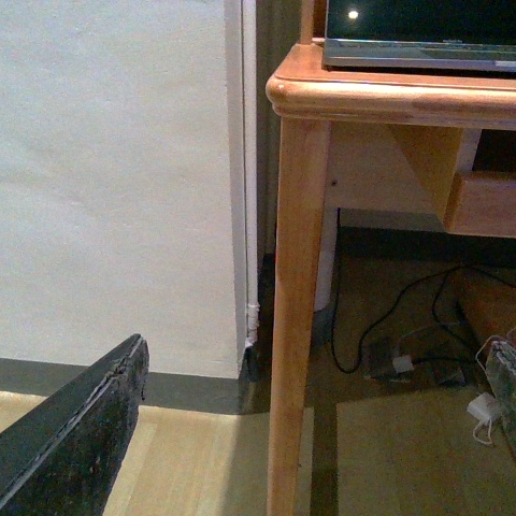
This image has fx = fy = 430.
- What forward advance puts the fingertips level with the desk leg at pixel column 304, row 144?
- 252 millimeters or so.
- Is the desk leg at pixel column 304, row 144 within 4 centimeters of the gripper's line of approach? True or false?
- True
